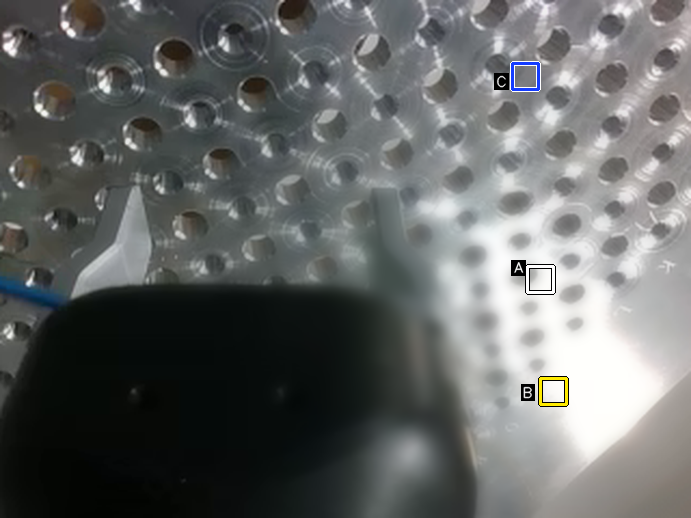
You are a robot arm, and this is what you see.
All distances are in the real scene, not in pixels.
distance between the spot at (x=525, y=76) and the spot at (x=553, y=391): 4.9 inches
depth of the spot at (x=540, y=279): 8.2 inches
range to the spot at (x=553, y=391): 9.6 inches
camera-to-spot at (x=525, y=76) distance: 6.5 inches
